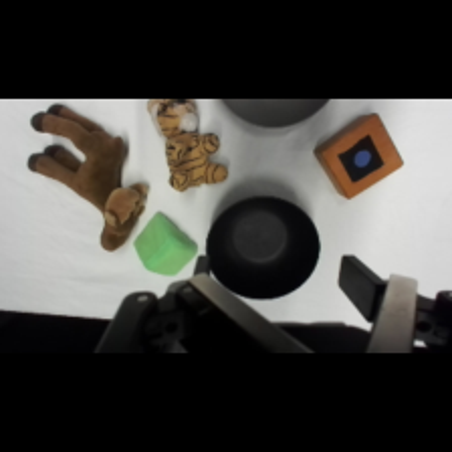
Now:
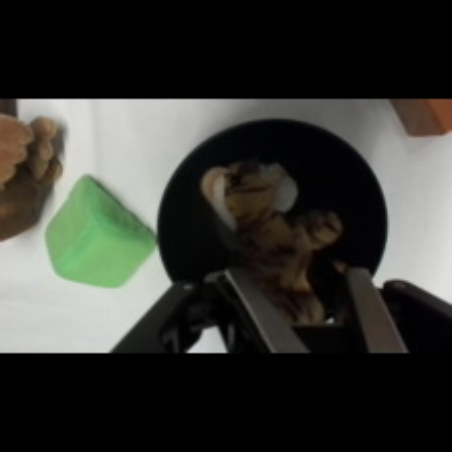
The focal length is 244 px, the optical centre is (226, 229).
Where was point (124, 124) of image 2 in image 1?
hidden
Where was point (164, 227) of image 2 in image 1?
[208, 244]
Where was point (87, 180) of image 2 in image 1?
[161, 215]
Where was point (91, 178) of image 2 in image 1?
[162, 214]
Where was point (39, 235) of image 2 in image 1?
[129, 244]
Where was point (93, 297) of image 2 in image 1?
[157, 281]
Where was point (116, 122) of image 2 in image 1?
hidden
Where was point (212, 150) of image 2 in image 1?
[233, 207]
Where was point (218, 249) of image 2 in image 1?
[233, 253]
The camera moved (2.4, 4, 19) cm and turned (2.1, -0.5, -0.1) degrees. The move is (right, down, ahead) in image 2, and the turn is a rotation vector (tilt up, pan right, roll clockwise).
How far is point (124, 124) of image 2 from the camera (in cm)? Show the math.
Match in image 1: hidden, so can't triangulate
Depth ≈ 23.2 cm
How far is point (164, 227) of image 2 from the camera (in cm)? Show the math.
Match in image 1: (208, 244)
Lens distortion: small
Without the rotation = (208, 244) rotated by (-2.1, 0.5, 0.1) degrees = (210, 253)
Parallax in x = 210 − 164 = 46 px
Pixels from centre = 210 − 226 = -16 px
Depth = (focal length × move right − pixels from centre × move ahead) ÷ parallax = (244 × 2.4 − (-16) × 19) ÷ 46 = (585.6 − (-304)) ÷ 46 = 889.6 ÷ 46 = 19.3 cm
